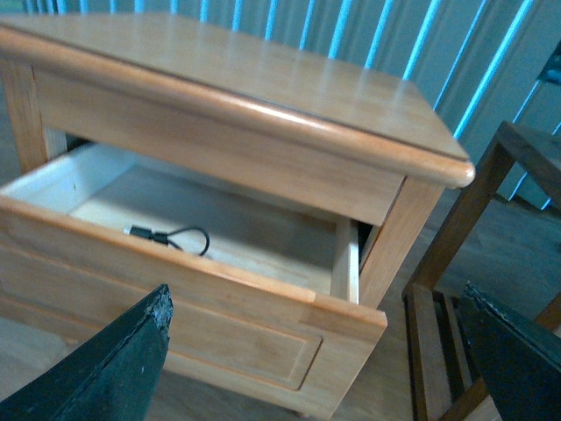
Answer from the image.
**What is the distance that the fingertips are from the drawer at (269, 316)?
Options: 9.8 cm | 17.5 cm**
17.5 cm

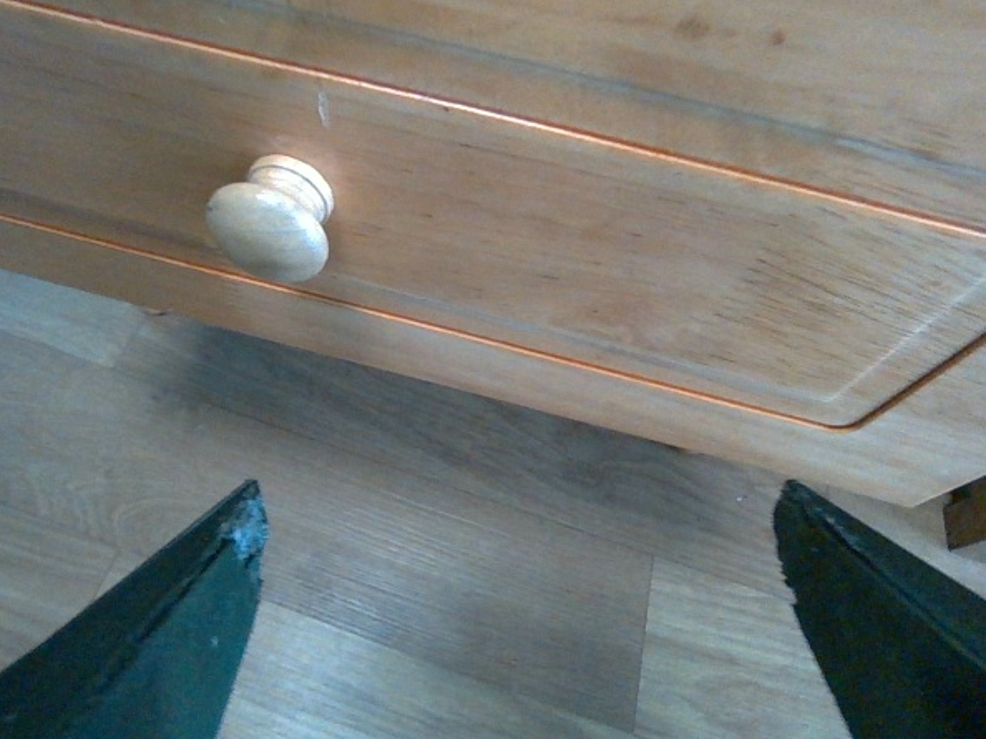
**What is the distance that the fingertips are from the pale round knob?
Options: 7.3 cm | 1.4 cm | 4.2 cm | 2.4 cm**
7.3 cm

